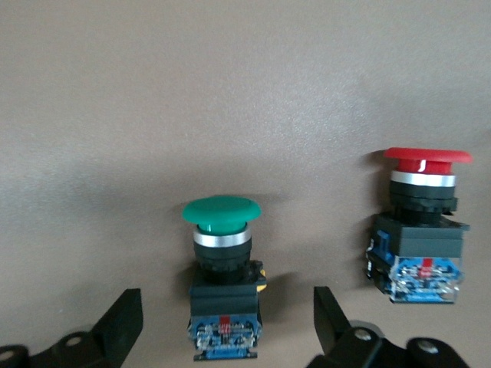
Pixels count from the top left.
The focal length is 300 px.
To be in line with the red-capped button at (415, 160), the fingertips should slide 0.093 m right.
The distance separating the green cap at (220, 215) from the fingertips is 0.053 m.
